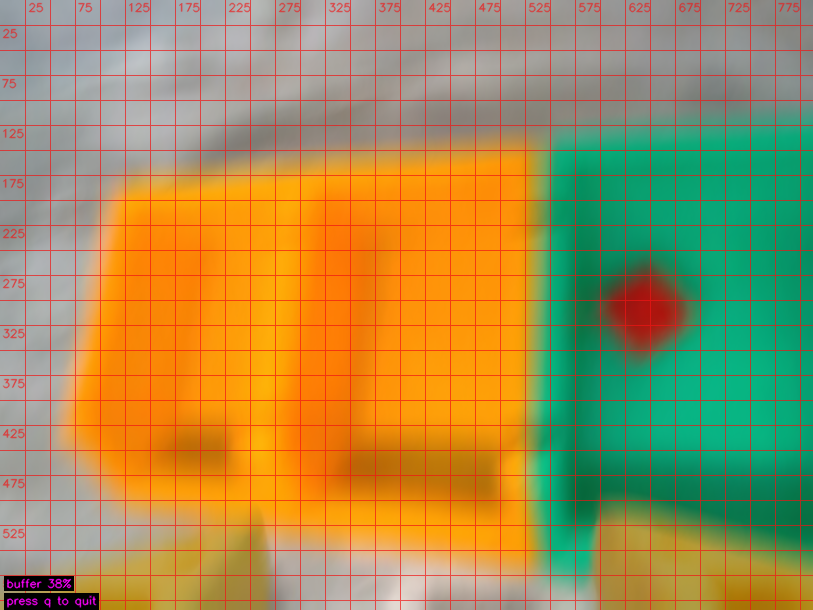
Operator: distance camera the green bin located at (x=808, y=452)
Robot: 0.267 meters
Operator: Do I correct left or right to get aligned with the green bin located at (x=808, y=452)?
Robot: Right
